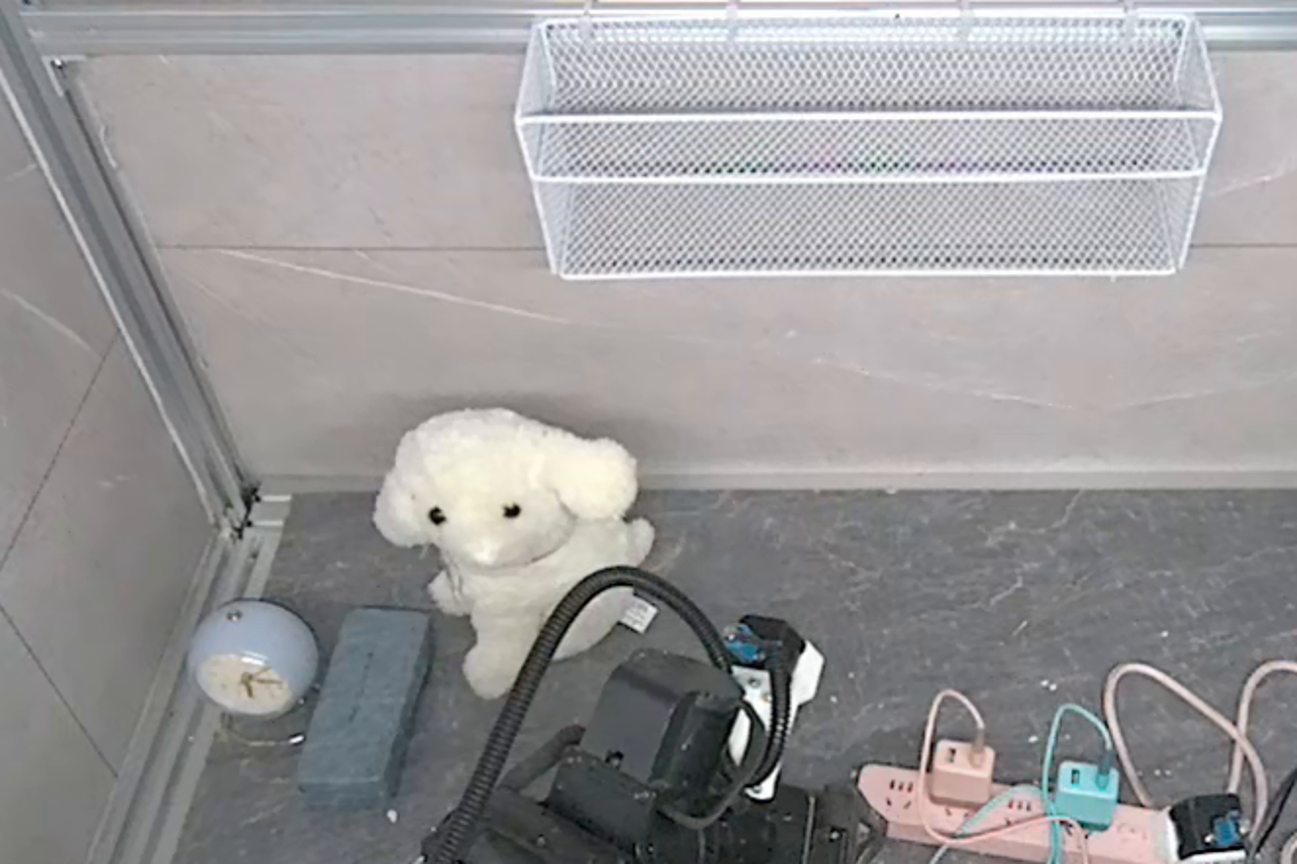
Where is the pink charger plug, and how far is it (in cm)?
(962, 772), 96.8 cm
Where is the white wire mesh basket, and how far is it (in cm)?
(727, 169), 95.6 cm
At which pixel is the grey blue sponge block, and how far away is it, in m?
(369, 684), 1.064 m
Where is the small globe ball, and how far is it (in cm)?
(259, 657), 102.8 cm
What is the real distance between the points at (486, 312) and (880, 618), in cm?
39.5
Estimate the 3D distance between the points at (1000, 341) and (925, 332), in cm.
6.1
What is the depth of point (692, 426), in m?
1.245
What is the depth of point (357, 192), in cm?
105.0
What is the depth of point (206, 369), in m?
1.177
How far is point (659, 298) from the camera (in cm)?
111.6
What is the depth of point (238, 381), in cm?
119.6
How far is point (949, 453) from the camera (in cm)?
125.0
